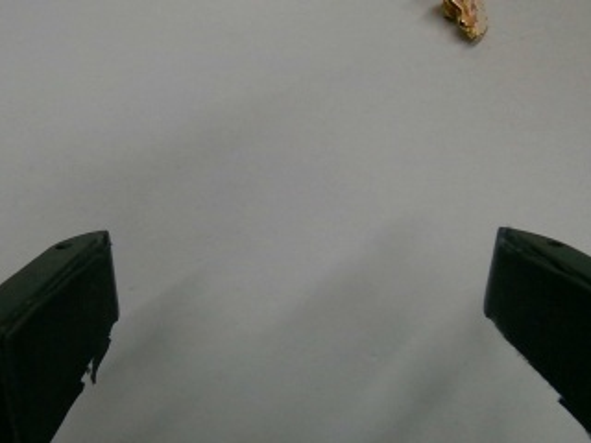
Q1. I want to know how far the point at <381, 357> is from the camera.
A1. 11.6 cm

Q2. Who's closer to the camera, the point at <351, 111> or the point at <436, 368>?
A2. the point at <436, 368>

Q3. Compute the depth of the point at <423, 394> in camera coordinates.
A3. 11.3 cm

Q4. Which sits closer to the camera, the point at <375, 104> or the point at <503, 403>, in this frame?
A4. the point at <503, 403>

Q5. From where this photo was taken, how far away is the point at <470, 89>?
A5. 17.5 cm

